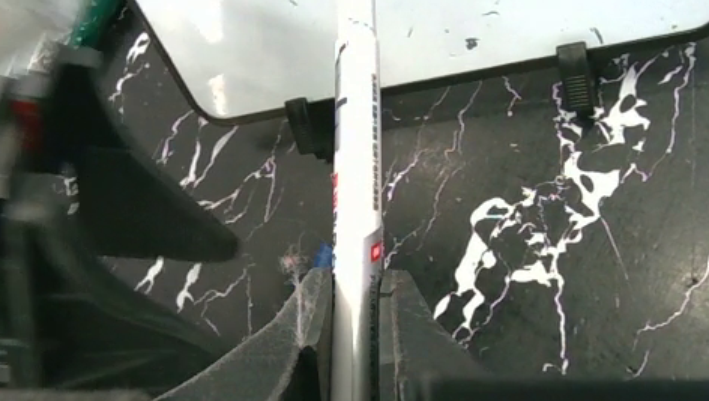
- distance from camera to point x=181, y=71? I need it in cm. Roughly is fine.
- 39 cm
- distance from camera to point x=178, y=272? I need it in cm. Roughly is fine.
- 42 cm
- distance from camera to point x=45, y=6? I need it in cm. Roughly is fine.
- 21 cm
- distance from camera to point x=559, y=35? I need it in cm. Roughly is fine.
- 29 cm
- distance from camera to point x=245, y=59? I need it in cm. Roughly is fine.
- 37 cm
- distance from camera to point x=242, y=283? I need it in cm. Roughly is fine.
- 39 cm
